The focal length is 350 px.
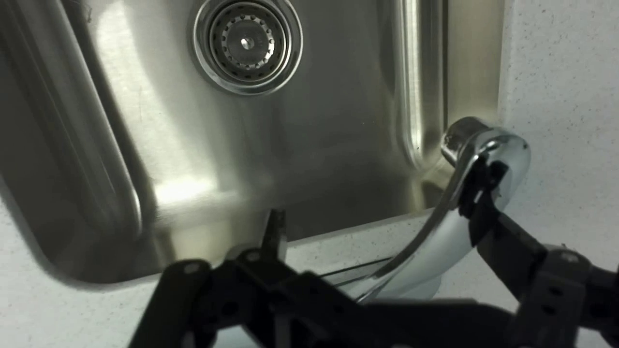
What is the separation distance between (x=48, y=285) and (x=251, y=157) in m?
0.232

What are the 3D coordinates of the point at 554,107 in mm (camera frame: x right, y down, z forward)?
(210, -58, 305)

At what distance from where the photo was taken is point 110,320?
0.972ft

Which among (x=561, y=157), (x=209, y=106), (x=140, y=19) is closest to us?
(x=561, y=157)

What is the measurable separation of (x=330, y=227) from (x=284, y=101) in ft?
0.572

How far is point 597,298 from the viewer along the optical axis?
0.364 ft

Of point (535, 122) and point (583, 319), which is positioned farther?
point (535, 122)

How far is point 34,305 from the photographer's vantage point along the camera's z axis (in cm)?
27.8

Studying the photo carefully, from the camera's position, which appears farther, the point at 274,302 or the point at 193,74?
the point at 193,74

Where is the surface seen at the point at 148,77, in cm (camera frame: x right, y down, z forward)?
(-17.5, -10.5, 38.1)

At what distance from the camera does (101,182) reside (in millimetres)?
379

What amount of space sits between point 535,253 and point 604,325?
28mm

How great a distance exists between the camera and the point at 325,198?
44.0cm

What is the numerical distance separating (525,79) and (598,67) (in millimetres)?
69

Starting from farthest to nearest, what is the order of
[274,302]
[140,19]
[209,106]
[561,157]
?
[209,106], [140,19], [561,157], [274,302]

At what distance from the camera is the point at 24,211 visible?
0.863 feet

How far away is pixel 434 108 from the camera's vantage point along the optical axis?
1.384ft

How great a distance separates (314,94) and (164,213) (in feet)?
0.747

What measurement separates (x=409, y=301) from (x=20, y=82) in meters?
0.374

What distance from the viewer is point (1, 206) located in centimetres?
24.6

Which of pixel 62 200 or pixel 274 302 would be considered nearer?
pixel 274 302

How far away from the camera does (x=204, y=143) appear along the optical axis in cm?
41.8

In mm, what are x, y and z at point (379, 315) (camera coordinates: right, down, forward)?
(17, 34, 87)
